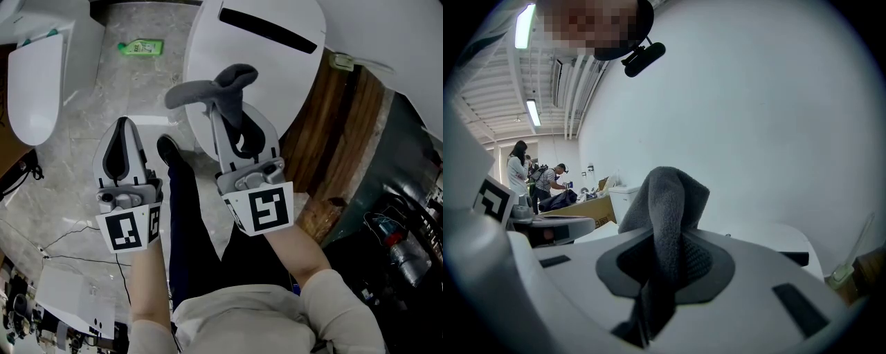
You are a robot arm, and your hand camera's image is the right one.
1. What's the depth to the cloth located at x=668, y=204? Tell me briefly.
It's 95 millimetres away.
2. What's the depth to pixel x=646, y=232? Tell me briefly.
It's 86 millimetres away.
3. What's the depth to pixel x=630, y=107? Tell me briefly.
It's 745 millimetres away.
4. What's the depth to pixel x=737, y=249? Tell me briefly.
It's 54 millimetres away.
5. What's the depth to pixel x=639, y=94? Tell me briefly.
It's 658 millimetres away.
